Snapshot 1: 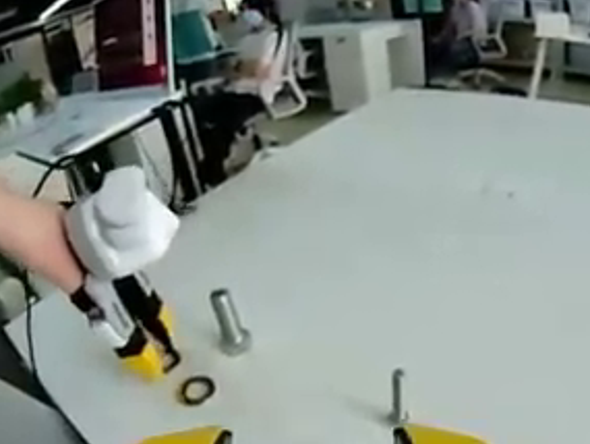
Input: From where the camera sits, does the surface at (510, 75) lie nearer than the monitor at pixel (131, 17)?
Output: no
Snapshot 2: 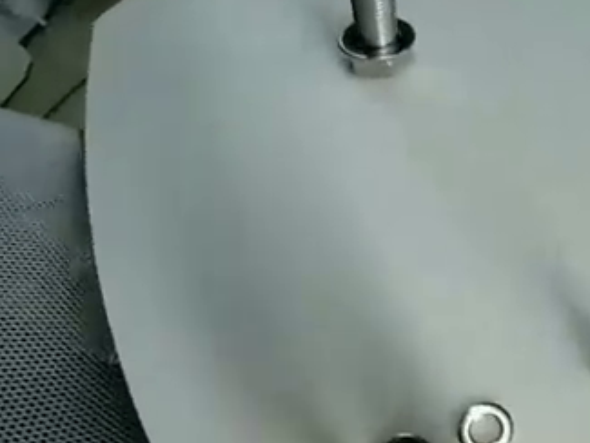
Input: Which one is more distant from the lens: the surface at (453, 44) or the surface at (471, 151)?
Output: the surface at (453, 44)
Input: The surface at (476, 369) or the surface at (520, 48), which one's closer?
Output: the surface at (476, 369)
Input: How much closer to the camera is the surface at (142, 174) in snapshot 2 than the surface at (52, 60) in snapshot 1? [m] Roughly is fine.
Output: 4.1 m
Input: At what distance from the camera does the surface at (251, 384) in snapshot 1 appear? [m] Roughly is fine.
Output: 0.4 m
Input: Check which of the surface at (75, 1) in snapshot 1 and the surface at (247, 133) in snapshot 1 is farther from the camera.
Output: the surface at (75, 1) in snapshot 1
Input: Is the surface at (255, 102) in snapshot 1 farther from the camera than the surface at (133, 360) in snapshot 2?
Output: yes
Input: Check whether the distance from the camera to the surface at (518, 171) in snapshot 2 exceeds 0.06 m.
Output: yes
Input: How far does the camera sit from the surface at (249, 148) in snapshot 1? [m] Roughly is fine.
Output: 2.9 m
